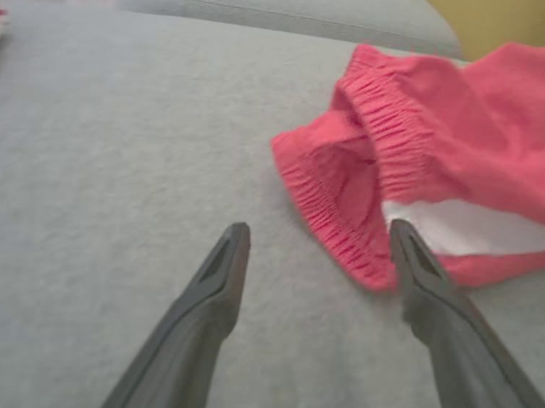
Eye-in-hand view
### Which of these two is further from the camera: the spot at pixel column 150, row 98, the spot at pixel column 317, row 283?
The spot at pixel column 150, row 98

### What's the depth to the spot at pixel column 206, row 241? (in cm)
~15.1 centimeters

### The spot at pixel column 215, row 328 and the spot at pixel column 18, row 193: which is further from the camera?
The spot at pixel column 18, row 193

### Looking at this photo, what's the depth of the spot at pixel column 240, row 206? (in cm)
~16.5 centimeters

### From where this photo was taken, how far away is the spot at pixel column 110, row 135? (in cm)
~18.4 centimeters

### Please compute the straight-line distance between the spot at pixel column 206, row 241 and the spot at pixel column 215, row 328. (in cm)
~7.5 centimeters

